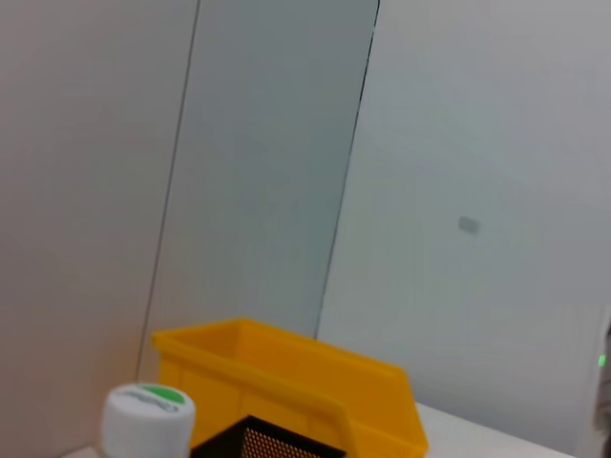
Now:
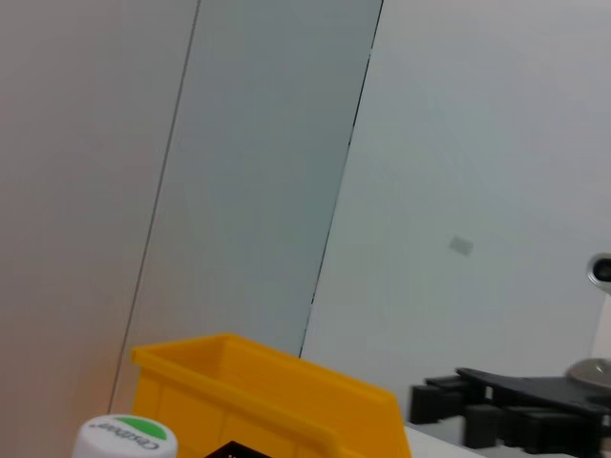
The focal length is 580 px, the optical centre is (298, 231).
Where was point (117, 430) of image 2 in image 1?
[141, 396]
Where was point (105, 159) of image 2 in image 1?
[119, 155]
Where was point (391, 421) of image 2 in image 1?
[402, 396]
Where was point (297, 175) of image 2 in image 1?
[305, 162]
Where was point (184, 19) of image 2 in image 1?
[188, 16]
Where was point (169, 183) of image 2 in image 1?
[180, 175]
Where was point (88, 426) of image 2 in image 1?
[114, 394]
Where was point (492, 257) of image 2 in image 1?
[500, 236]
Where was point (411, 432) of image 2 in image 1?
[425, 409]
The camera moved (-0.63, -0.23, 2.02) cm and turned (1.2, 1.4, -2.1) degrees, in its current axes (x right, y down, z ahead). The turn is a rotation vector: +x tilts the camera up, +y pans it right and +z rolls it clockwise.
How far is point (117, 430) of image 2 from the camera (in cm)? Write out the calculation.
In image 1: (141, 396)
Lens distortion: small
With the camera's turn undone = (141, 396) rotated by (-1.2, -1.4, 2.1) degrees = (118, 404)
Disparity in y = 404 - 430 = -26 px
Pixels from centre = 404 - 231 = 173 px
Depth = (focal length * move down - pixels from centre * move ahead) / disparity = (580 * (-0.23) - 173 * 2.02) / (-26) = (-133.4 - 349.46) / (-26) = -482.86 / (-26) = 18.6 cm
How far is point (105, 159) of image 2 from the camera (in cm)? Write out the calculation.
In image 1: (119, 155)
Lens distortion: small
With the camera's turn undone = (119, 155) rotated by (-1.2, -1.4, 2.1) degrees = (107, 160)
Disparity in x = 107 - 105 = 2 px, too small to triangulate
Depth ~ 47.5 cm
